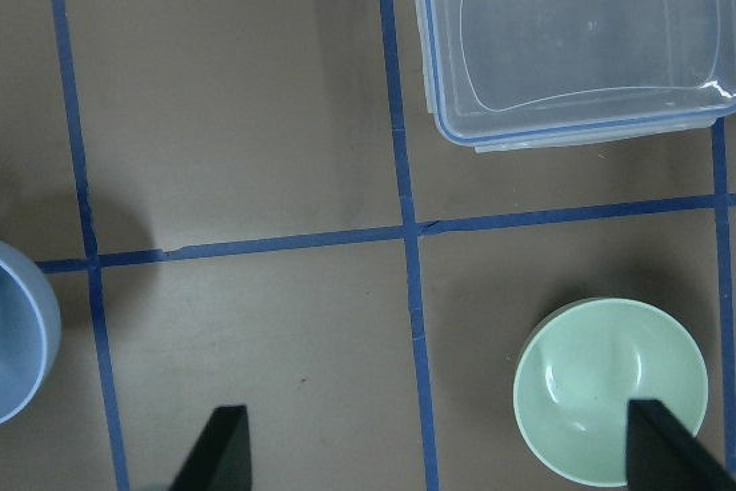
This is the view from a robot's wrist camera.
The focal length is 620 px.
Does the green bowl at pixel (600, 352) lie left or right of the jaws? Right.
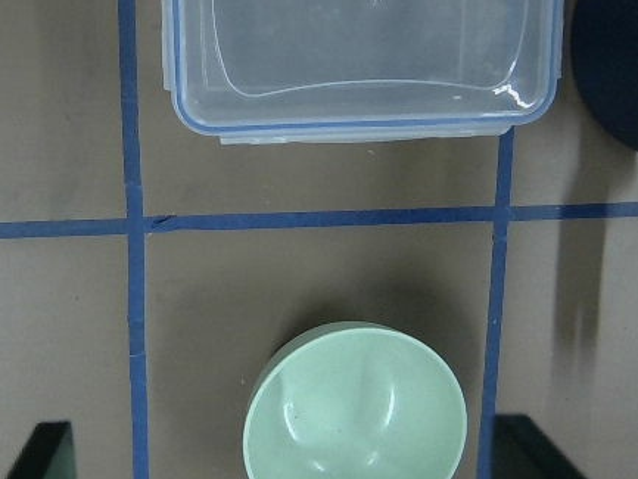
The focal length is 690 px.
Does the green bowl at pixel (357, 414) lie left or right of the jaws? Right.
